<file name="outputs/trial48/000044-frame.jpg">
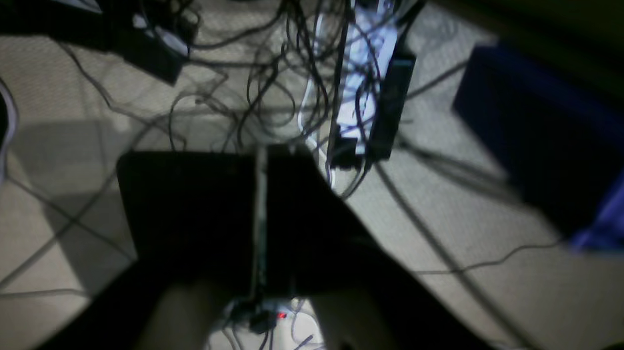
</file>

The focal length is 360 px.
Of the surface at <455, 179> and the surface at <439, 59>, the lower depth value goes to the surface at <439, 59>.
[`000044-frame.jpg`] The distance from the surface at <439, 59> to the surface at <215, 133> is 47.7 cm.
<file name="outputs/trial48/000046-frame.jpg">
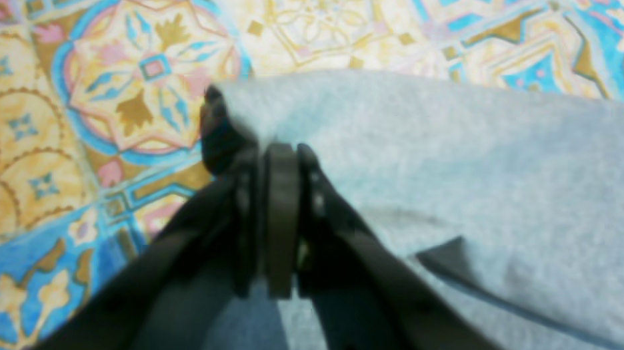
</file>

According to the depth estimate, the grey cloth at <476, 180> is 17.3 cm from the camera.
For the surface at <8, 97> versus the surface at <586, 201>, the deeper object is the surface at <586, 201>.
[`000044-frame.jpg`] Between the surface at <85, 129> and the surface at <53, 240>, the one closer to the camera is the surface at <85, 129>.
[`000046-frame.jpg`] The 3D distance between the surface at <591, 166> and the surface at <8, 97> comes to 27.1 cm.
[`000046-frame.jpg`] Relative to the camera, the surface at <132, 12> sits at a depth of 16.8 cm.
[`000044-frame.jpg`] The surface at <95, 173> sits 80.1 cm from the camera.
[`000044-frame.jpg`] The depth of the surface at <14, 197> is 82.1 cm.
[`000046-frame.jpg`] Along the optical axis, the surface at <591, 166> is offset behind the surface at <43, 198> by 4.0 cm.
